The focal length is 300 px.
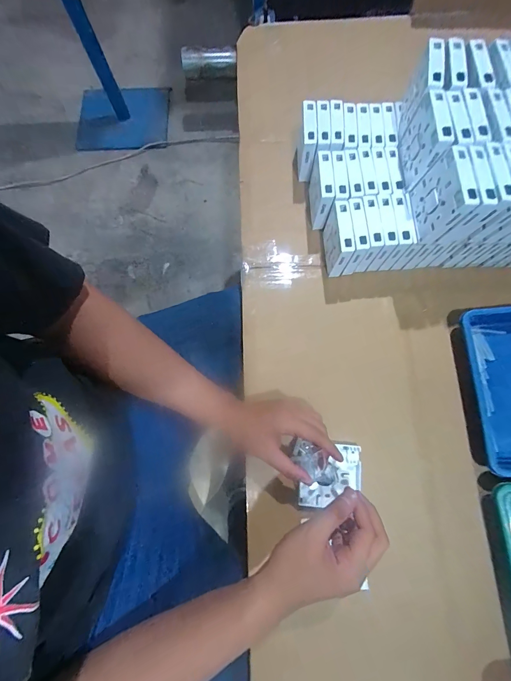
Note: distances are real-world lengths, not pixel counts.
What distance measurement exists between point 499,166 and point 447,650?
614mm

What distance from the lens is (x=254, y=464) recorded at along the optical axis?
17.78 inches

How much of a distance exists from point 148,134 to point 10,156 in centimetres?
72.5

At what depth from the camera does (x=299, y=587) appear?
0.304 metres

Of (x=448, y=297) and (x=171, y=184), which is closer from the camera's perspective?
(x=448, y=297)

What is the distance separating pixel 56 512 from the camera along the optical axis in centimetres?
23.4

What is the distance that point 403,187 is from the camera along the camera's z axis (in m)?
0.463

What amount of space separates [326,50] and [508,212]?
0.610 m

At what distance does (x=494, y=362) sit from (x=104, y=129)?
186.4 centimetres

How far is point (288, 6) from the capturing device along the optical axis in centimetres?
116.1

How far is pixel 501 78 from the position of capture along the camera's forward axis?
39.8 cm

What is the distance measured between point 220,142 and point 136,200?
1.642 feet

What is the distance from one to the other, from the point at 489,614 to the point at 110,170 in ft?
6.127

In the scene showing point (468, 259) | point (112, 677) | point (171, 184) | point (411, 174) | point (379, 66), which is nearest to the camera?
point (112, 677)

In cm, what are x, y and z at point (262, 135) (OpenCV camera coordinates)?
(1.4, -39.8, 59.1)

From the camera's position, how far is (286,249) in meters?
0.537

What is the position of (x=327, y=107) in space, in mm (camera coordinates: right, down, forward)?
(119, -383, 501)

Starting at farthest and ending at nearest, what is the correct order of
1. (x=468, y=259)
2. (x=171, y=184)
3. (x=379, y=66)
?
(x=171, y=184)
(x=379, y=66)
(x=468, y=259)

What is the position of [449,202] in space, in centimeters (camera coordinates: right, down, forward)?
(24.2, -17.1, 37.8)

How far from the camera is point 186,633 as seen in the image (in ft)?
1.023

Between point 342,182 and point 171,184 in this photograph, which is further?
point 171,184

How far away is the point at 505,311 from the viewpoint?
452mm

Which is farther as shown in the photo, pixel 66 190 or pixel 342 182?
pixel 66 190
